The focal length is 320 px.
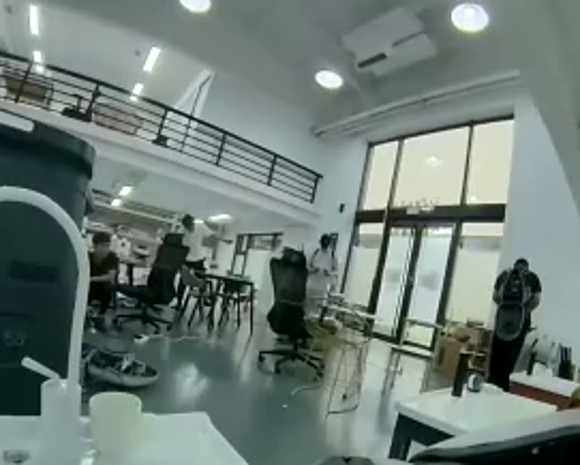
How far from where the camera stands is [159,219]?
18.242ft

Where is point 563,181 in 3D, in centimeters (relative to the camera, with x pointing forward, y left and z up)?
(346.8, -357.1, 87.4)

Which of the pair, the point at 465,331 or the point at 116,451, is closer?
the point at 116,451

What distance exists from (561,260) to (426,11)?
383.8 cm

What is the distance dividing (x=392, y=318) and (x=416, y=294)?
1.905 ft

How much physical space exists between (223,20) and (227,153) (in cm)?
223.5

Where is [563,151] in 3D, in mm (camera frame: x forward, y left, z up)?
(2169, -2225, 805)

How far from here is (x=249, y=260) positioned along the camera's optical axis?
5879 millimetres

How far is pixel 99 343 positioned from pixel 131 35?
15.748ft

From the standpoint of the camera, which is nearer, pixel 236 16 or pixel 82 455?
pixel 82 455

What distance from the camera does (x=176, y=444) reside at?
44.4 cm

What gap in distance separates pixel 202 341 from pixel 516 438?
11.057 feet

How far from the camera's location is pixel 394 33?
442.9 centimetres

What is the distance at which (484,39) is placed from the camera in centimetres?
409.3

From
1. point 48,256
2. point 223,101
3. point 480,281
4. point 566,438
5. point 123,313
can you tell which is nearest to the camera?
point 566,438

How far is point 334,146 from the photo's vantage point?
22.864 feet

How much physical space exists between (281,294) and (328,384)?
883 millimetres

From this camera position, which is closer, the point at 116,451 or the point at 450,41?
the point at 116,451

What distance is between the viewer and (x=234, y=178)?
6.04m

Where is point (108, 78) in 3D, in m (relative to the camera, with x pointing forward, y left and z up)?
(5.140, 3.041, 2.652)

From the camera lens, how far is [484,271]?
429.1 cm

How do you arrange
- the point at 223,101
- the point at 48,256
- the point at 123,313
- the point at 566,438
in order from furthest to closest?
the point at 223,101
the point at 123,313
the point at 48,256
the point at 566,438

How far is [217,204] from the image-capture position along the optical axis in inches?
243.02
